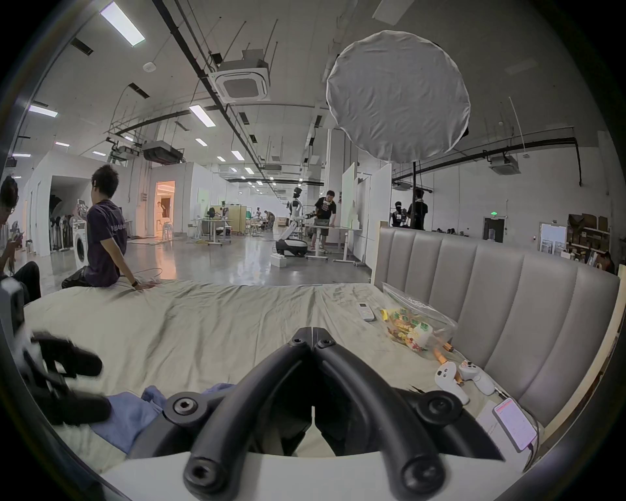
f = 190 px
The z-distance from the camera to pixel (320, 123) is 569.6 cm.
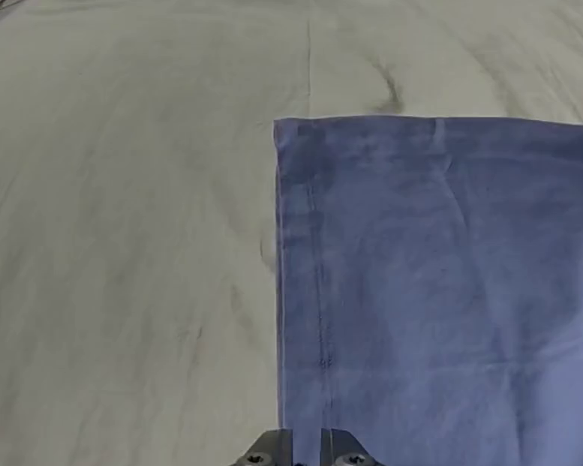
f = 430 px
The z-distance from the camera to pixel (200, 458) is 16.7 cm.
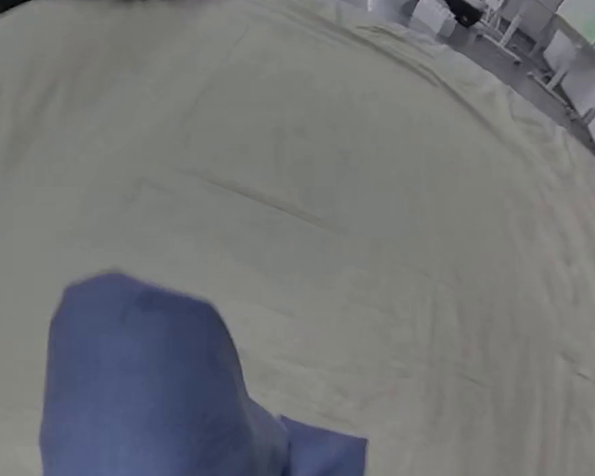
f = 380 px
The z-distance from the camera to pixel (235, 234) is 31.4 cm.
